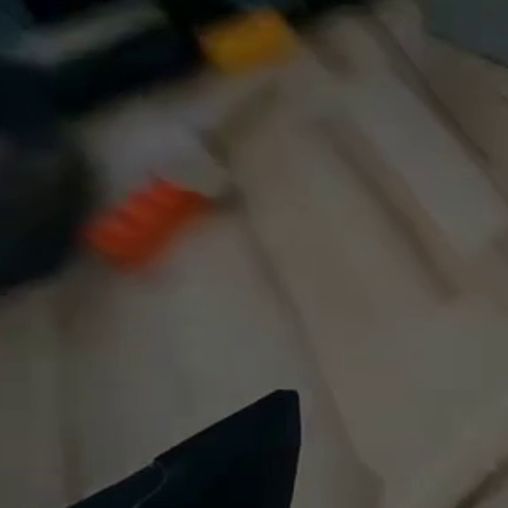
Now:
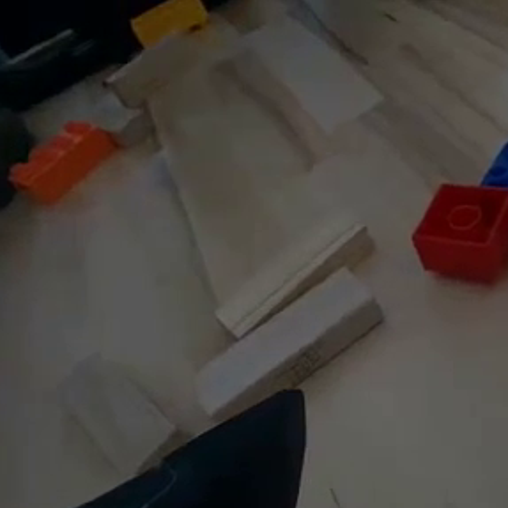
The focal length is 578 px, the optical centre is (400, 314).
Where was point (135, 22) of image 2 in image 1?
[205, 40]
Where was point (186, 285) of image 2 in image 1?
[319, 432]
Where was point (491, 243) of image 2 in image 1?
out of view
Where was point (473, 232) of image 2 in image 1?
out of view
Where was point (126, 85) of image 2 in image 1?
[208, 130]
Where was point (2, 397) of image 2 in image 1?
out of view
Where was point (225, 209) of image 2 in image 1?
[350, 334]
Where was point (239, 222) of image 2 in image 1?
[370, 356]
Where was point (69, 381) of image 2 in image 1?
out of view
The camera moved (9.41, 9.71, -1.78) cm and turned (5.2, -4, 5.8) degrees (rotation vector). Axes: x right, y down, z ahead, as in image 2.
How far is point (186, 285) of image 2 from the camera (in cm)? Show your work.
Match in image 1: (319, 432)
Lens distortion: small
With the camera's turn undone = (319, 432) rotated by (-5.2, 4, -5.8) degrees = (374, 493)
Disparity in y = 493 − 285 = 208 px
Pixels from centre = 493 − 314 = 179 px
Depth = (focal length × move down − pixels from centre × move ahead) ÷ disparity = (578 × 9.71 − 179 × (-1.78)) ÷ 208 = (5612.38 − (-318.62)) ÷ 208 = 5931 ÷ 208 = 28.5 cm
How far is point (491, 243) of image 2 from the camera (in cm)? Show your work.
Match in image 1: out of view, so can't triangulate
Estimated depth ≈ 21.1 cm
